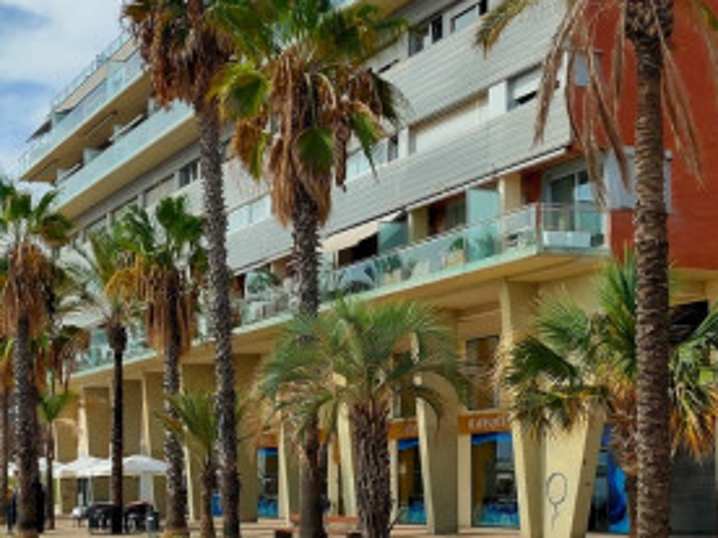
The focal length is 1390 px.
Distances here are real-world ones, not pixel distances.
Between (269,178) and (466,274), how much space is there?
10.0m

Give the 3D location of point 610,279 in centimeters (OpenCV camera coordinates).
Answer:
(348, 15, 1937)

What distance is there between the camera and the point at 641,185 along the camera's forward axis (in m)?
16.9

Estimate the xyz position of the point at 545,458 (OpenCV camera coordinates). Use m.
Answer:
(4.47, 4.56, 33.20)

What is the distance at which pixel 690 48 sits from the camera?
3315 cm

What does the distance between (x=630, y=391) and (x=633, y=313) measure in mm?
1074

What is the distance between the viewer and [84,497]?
6904 centimetres

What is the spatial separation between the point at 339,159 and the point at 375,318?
4497mm

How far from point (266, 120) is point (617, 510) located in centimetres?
1619

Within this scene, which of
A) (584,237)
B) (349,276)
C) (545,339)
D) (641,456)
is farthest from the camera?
(349,276)

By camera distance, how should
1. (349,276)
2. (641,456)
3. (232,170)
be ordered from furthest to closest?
(232,170), (349,276), (641,456)

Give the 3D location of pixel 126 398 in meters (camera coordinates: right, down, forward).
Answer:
(-10.80, 6.03, 63.99)

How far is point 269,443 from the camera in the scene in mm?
52566

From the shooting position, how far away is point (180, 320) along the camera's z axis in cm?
3649

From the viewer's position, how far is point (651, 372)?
669 inches

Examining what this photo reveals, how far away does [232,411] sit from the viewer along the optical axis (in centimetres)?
2889

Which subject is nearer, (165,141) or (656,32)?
(656,32)

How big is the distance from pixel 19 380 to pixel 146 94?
19834mm

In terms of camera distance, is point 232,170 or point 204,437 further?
point 232,170

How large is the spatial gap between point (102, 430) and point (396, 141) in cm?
3314

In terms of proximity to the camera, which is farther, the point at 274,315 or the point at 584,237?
the point at 274,315

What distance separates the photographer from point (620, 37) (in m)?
18.3

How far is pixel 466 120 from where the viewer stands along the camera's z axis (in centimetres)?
3642
